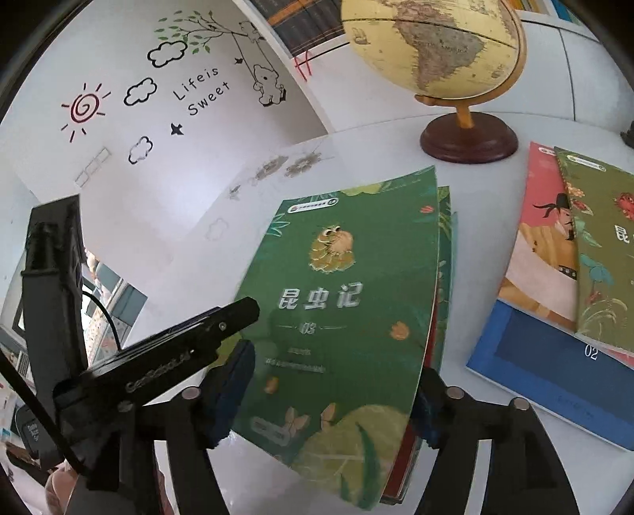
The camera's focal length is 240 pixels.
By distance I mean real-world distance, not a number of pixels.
Input: Please determine how far apart the spot at pixel 128,180 and the spot at pixel 284,467 are. Roughly is fine.
Output: About 1424 mm.
Input: I'm trying to figure out if the spot at pixel 463,94 or the spot at pixel 208,308 is closer to the camera. Which?
Output: The spot at pixel 463,94.
Input: What's the distance from my viewpoint to the spot at pixel 257,118? Roughly is fine.
Output: About 1472 mm.
Input: how far apart the spot at pixel 257,118 and the spot at pixel 385,194
Roughly is fine.
Output: About 1787 mm.
Input: For this image, is the spot at pixel 128,180 less than 1800 mm away from the camera? True or false?
Output: True.
Input: Are the camera and the spot at pixel 241,83 more than 2200 mm apart? True or false?
Output: False.
